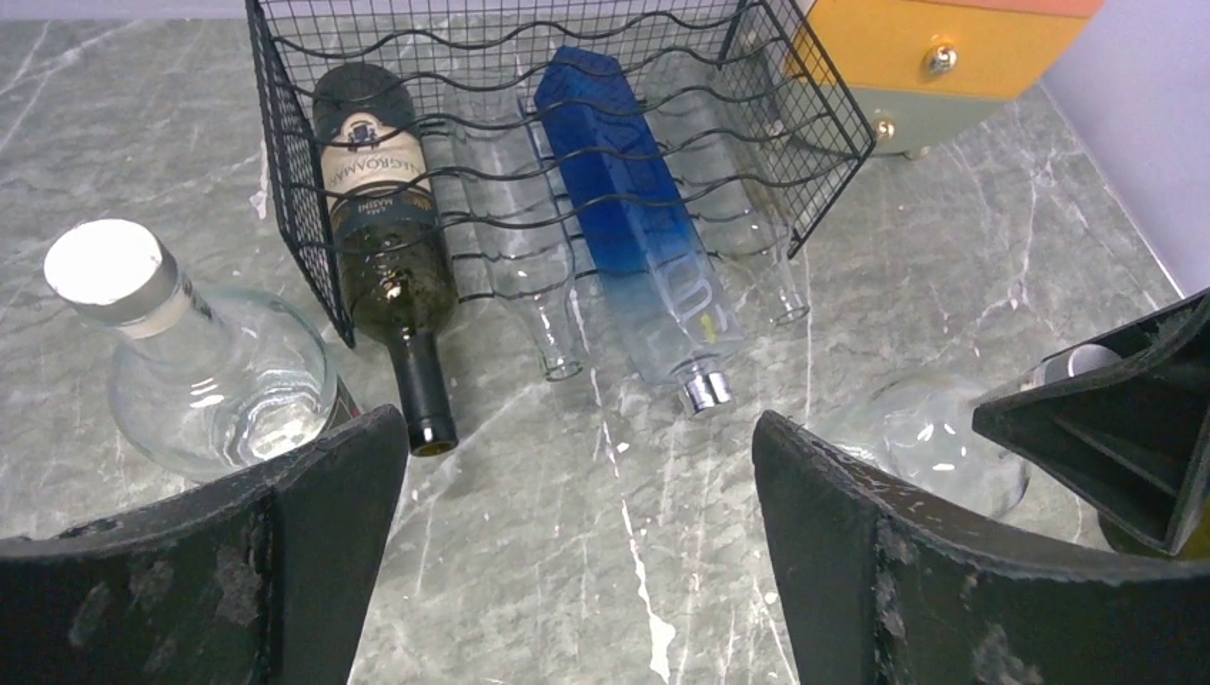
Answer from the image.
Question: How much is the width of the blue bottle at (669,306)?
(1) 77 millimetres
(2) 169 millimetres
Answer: 1

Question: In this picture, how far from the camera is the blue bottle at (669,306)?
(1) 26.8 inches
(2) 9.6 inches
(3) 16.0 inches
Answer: 3

